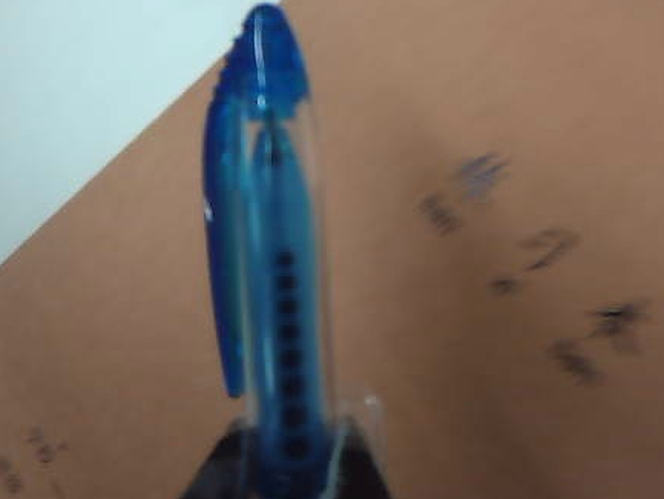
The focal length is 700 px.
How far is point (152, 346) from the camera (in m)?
0.18
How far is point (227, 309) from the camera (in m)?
0.09
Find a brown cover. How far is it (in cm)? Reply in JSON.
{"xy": [585, 105], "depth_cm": 16.5}
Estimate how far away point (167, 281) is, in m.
0.18
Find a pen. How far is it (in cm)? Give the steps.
Position in the image: (266, 260)
Edges: (210, 276), (316, 266)
Span in pixels = sqrt((316 - 210)**2 + (276 - 266)**2) = 106 px
True span ~ 1.4 cm
Depth = focal length * true span / span in pixels = 700 * 1.4 / 106 = 9.2 cm
